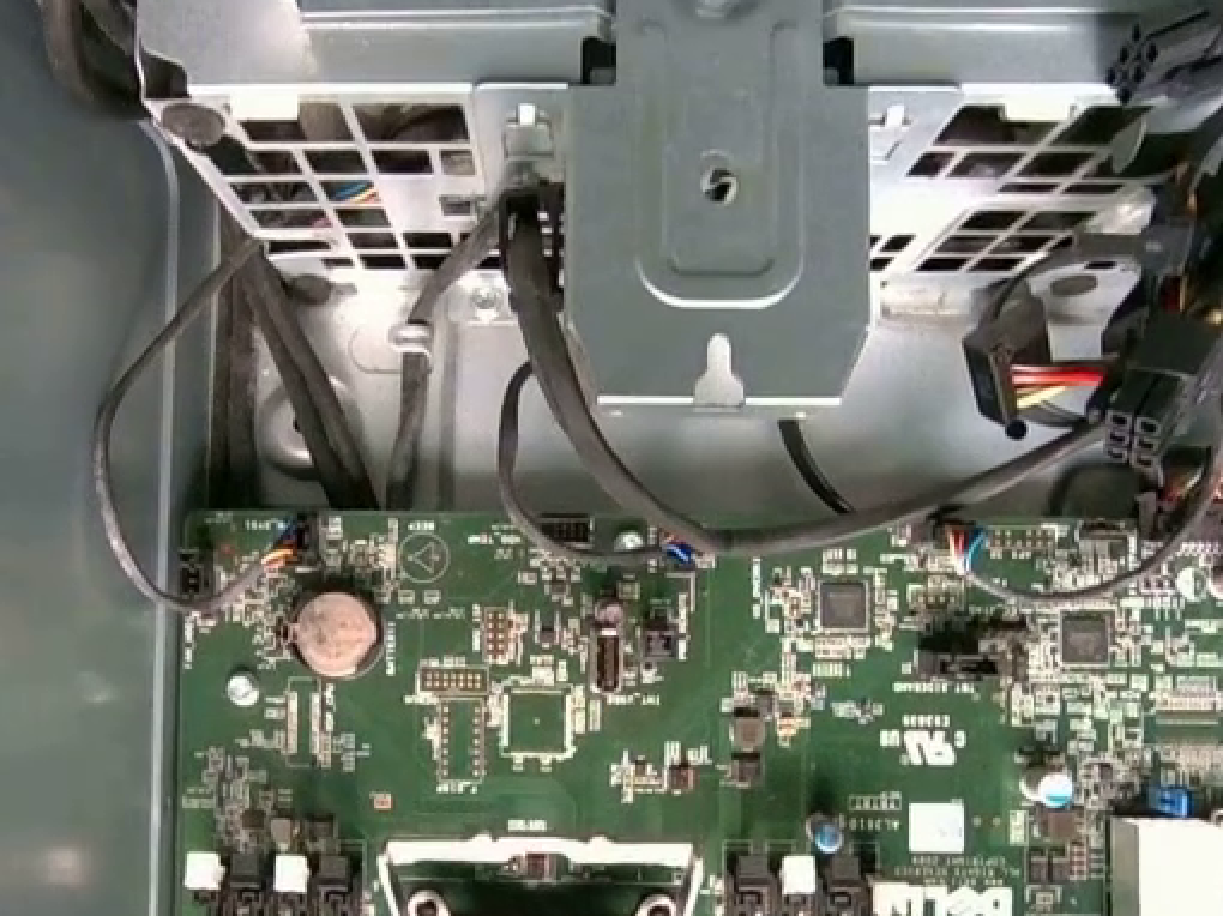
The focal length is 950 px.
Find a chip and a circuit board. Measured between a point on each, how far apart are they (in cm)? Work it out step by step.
Chip: pixel (845, 595), depth ≈ 22.9 cm
Circuit board: pixel (737, 713), depth ≈ 22.8 cm
Difference in the image plane ≈ 3.9 cm
Depth difference = 22.9 - 22.8 = 0.1 cm
Distance = sqrt(difference in the image plane^2 + depth difference^2) = sqrt(3.9^2 + 0.1^2) = 3.9 cm
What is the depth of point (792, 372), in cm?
15.1
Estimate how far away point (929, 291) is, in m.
0.25
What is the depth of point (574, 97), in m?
0.15
